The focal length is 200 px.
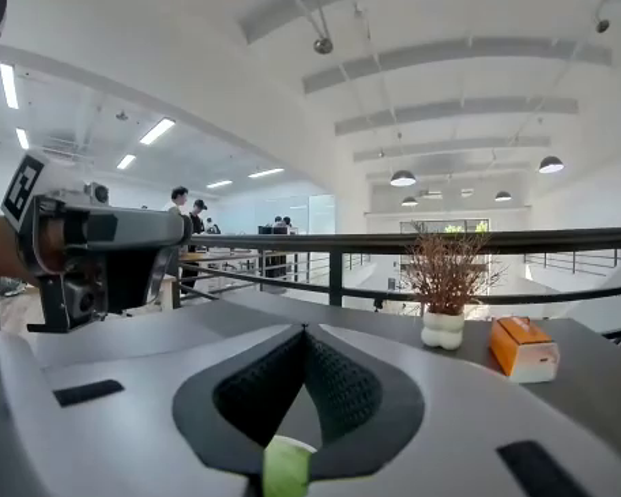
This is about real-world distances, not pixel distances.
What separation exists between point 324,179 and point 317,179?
308 mm

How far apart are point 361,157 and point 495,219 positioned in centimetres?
474.3

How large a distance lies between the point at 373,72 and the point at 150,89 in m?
3.089

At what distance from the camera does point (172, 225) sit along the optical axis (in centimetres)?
13.7

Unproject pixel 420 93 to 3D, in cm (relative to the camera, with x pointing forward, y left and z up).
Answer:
(298.8, -210.1, 288.5)

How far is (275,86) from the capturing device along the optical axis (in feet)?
8.568

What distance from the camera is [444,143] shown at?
4.375 metres

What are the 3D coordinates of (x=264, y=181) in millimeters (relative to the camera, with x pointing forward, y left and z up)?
(6059, 1418, 2053)

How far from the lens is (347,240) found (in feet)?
2.749

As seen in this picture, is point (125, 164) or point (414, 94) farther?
point (125, 164)

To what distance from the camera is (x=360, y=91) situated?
315.5 cm

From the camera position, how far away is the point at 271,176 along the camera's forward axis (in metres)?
5.869

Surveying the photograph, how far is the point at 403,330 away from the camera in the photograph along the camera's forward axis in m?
0.533

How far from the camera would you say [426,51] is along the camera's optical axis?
2.016 m

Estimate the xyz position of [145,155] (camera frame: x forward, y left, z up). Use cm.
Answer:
(498.5, 518.9, 278.1)

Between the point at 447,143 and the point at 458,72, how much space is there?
7.739ft

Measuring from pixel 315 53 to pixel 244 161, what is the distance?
4.295m

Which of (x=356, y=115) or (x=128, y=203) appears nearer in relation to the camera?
(x=356, y=115)

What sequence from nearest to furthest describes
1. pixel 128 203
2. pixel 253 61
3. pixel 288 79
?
pixel 253 61 → pixel 288 79 → pixel 128 203

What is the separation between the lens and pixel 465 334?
462 mm

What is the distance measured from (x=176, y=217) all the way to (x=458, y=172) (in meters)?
7.226

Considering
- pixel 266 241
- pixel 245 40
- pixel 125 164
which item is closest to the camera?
pixel 266 241

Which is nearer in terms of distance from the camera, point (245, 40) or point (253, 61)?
point (245, 40)
